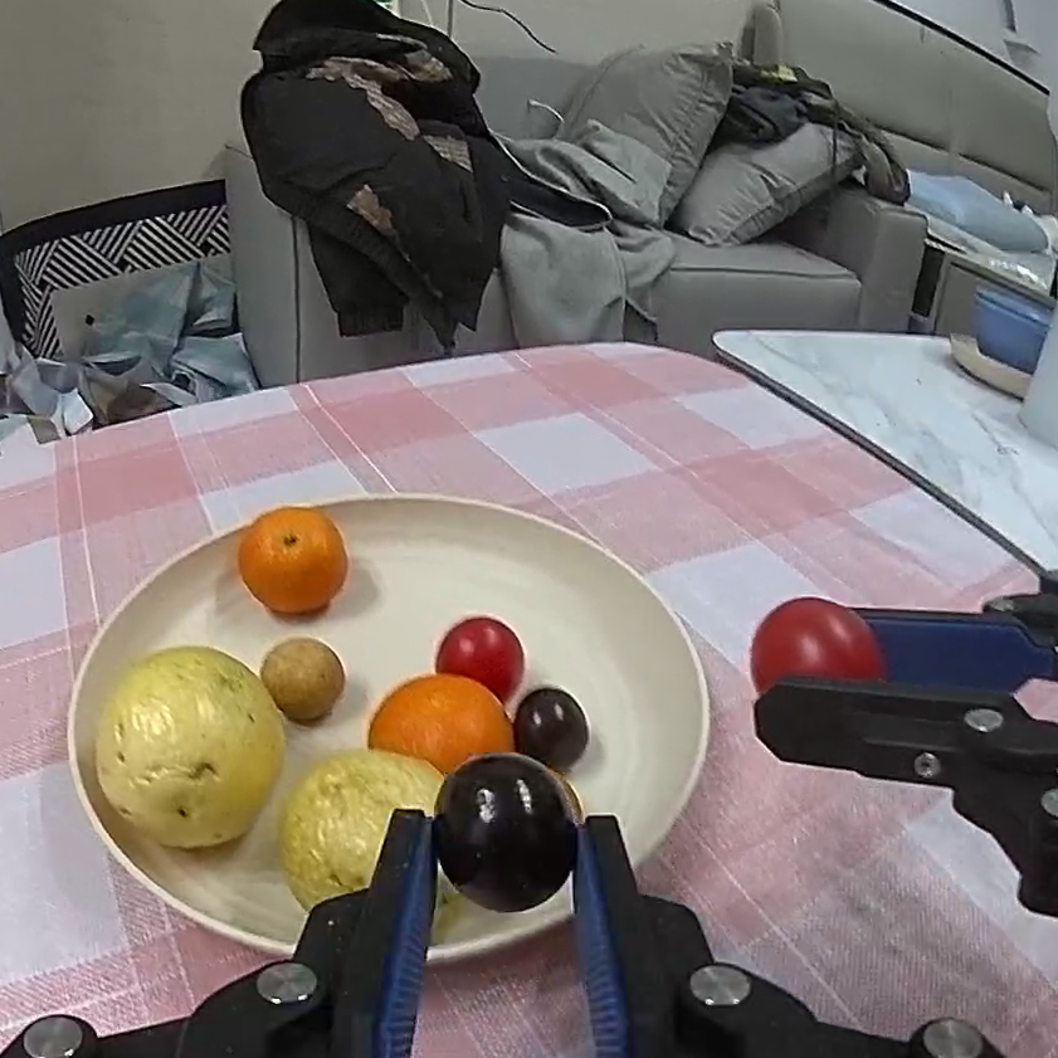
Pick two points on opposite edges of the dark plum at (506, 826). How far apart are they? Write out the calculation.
True span ≈ 2.8 cm
Opposite edges: (506, 752), (506, 912)
Span in the image = 912 − 752 = 160 px
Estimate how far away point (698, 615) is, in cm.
35.4
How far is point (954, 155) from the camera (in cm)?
233.1
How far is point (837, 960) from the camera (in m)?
0.220
